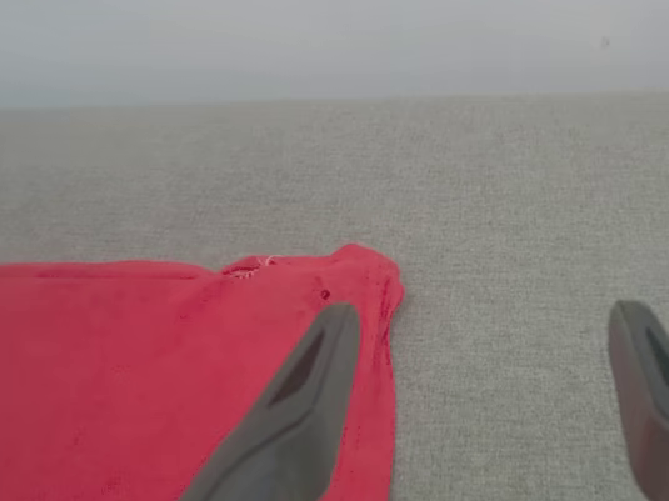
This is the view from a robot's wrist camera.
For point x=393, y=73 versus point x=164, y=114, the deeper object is point x=393, y=73.
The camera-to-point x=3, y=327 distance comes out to 299 mm.
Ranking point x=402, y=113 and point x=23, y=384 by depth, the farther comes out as point x=402, y=113.
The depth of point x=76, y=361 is 278 mm.
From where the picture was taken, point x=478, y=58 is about 543 mm away.
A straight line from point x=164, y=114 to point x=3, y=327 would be 184 mm long.
